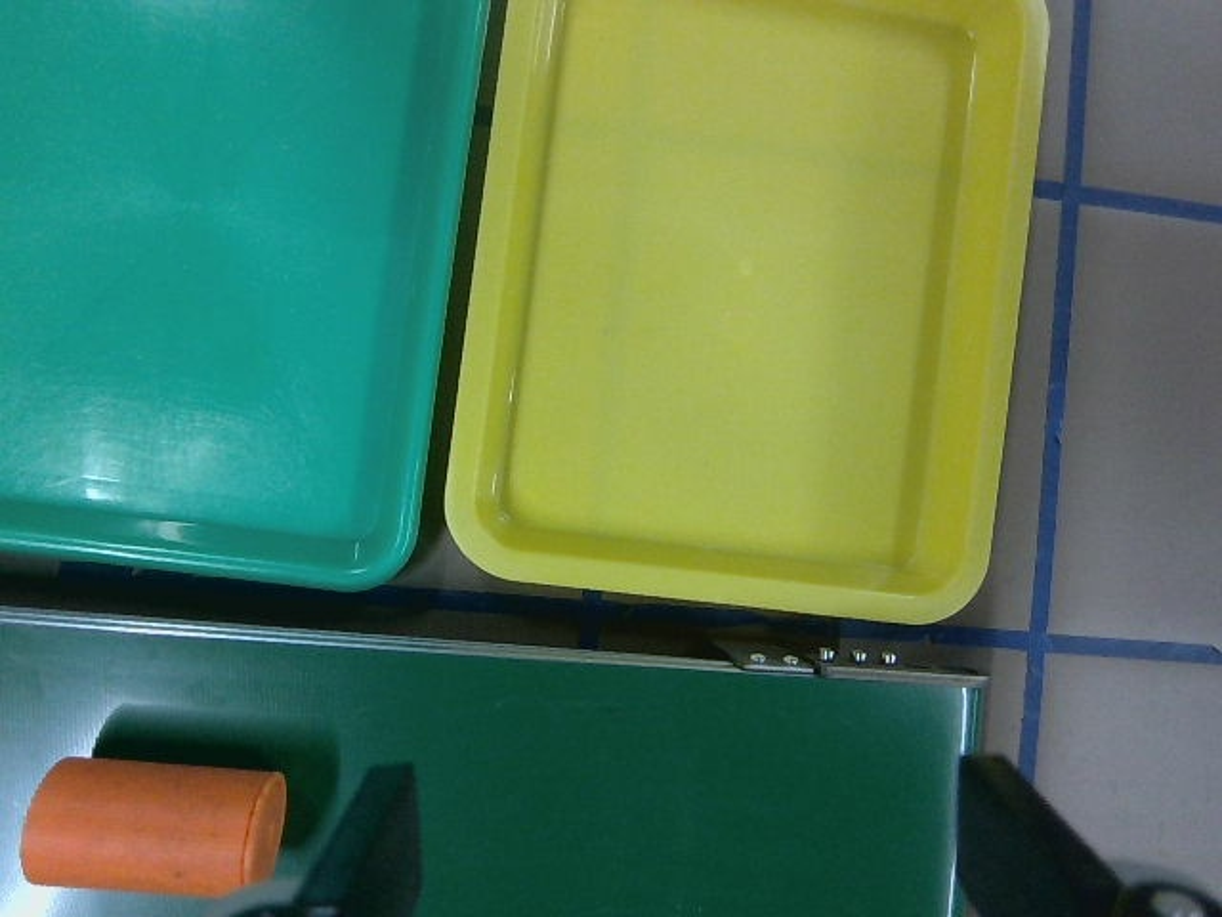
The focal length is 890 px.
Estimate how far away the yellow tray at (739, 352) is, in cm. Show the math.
Physical size ≈ 26.1 cm
Edge pixels: (477, 255), (1014, 317)
Apparent size = √((1014 - 477)² + (317 - 255)²) = 541 px
Distance from the camera = focal length × physical size / apparent size = 890 × 26.1 / 541 = 42.9 cm
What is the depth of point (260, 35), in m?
0.419
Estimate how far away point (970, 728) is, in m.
0.390
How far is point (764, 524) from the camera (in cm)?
44.8
